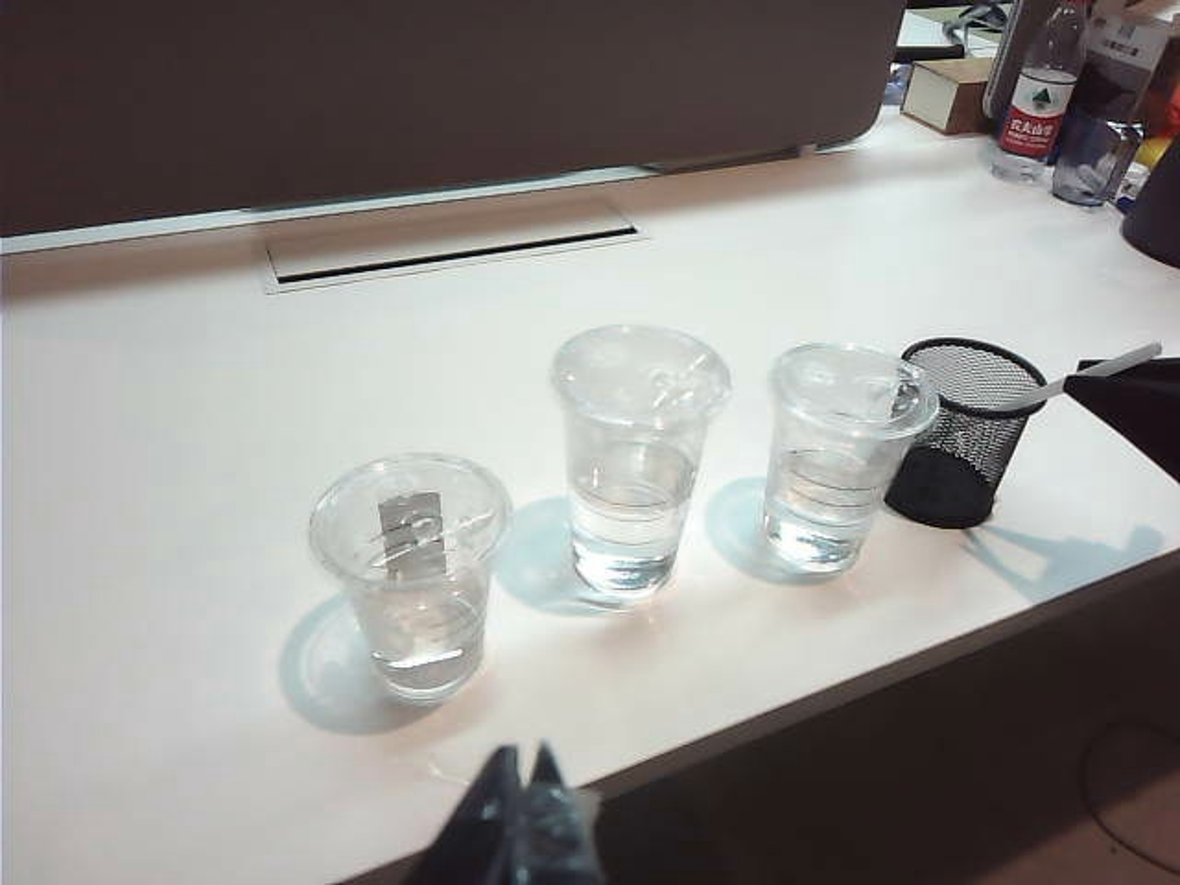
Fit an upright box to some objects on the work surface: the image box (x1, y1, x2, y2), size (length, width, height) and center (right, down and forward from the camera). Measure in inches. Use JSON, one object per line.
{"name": "clear drinking glass", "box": [310, 454, 511, 704], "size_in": [3.4, 3.1, 4.3], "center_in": [-3.5, 3.0, 17.3]}

